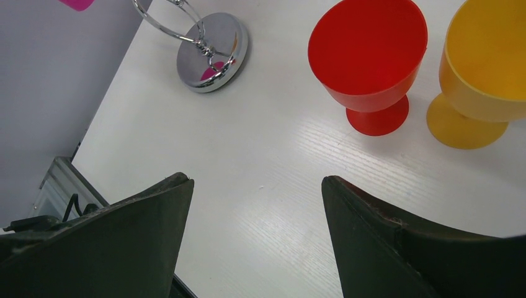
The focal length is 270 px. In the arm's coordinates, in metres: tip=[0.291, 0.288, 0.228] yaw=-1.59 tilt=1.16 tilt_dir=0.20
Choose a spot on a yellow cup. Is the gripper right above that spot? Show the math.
Yellow cup: at (481, 100)
Where the gripper would land: (336, 198)
Error right in the image: about 0.124 m
Error up in the image: about 0.052 m
Image right, in the arm's axes = (cos(yaw), sin(yaw)) = (cos(-1.59), sin(-1.59)) = (-0.019, -1.000)
Image up, in the arm's axes = (-sin(yaw), cos(yaw)) = (1.000, -0.019)
Move = error right * image right + error up * image up = 0.124 * (-0.019, -1.000) + 0.052 * (1.000, -0.019) = (0.050, -0.125) m
Target = tip + move = (0.291, 0.288) + (0.050, -0.125) = (0.341, 0.163) m
Distance to move = sqrt(0.050^2 + (-0.125)^2) = 0.135 m
Lined up (within 0.02 m)? 0.135 >= 0.02, so no
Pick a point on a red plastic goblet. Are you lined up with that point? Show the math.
Red plastic goblet: at (368, 43)
Where the gripper would land: (336, 198)
Error right in the image: about 0.061 m
Error up in the image: about 0.126 m
Image right, in the arm's axes = (cos(yaw), sin(yaw)) = (cos(-1.59), sin(-1.59)) = (-0.019, -1.000)
Image up, in the arm's axes = (-sin(yaw), cos(yaw)) = (1.000, -0.019)
Move = error right * image right + error up * image up = 0.061 * (-0.019, -1.000) + 0.126 * (1.000, -0.019) = (0.125, -0.063) m
Target = tip + move = (0.291, 0.288) + (0.125, -0.063) = (0.416, 0.225) m
Distance to move = sqrt(0.125^2 + (-0.063)^2) = 0.140 m
Lined up (within 0.02 m)? 0.140 >= 0.02, so no
